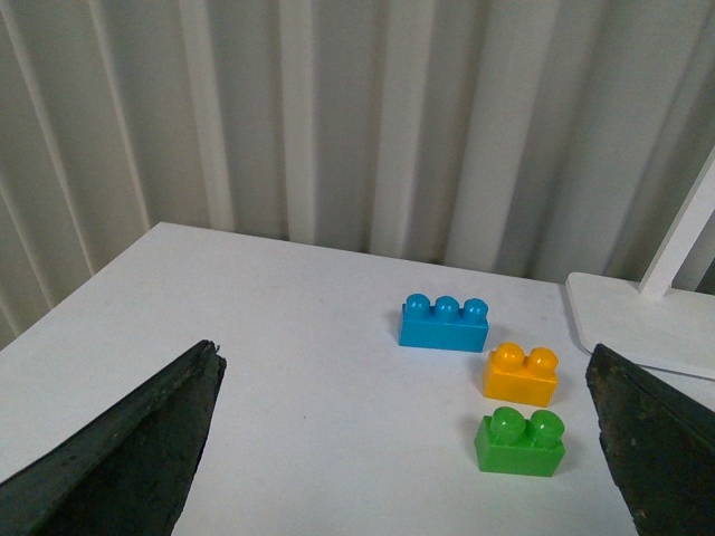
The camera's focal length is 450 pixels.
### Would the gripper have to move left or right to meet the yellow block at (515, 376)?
Should be right.

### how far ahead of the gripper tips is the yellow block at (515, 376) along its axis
About 10 in, forward only.

